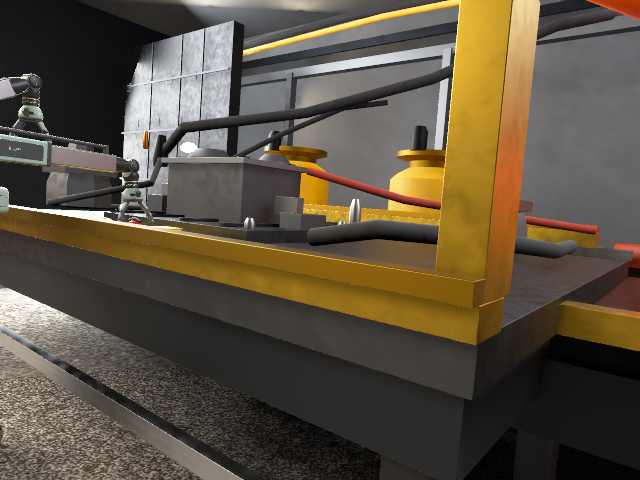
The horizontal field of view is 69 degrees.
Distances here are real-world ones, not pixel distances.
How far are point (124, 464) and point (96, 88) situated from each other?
6.280m

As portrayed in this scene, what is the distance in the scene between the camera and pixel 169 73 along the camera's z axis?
560.4 centimetres

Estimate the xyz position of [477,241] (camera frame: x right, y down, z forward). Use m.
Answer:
(0.236, 0.002, 0.699)

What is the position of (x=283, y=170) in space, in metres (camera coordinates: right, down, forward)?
(-0.203, -0.386, 2.593)

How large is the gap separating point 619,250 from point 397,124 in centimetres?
344.0

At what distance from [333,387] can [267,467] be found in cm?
97.4

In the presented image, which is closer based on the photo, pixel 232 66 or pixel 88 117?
pixel 232 66

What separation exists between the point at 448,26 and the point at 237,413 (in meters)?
4.591

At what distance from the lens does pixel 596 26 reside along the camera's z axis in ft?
12.046

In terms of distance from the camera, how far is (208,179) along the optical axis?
99.74 inches

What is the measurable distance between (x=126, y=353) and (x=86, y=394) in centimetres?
142.5

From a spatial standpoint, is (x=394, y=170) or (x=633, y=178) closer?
(x=633, y=178)

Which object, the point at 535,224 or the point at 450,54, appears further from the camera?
the point at 450,54

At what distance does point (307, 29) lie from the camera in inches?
212.43

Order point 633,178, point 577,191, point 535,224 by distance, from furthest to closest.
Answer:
point 577,191 → point 633,178 → point 535,224

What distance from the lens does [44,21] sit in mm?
6040

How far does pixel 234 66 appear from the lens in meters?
4.956

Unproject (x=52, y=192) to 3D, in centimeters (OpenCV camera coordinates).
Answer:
(-181.2, -32.2, 316.0)

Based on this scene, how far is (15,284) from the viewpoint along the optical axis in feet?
6.636

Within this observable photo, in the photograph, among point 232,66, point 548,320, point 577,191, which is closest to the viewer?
point 548,320

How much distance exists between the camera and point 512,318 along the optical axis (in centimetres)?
90.2

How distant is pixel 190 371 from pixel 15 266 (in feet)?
3.477

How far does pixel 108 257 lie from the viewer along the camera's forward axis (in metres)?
1.431
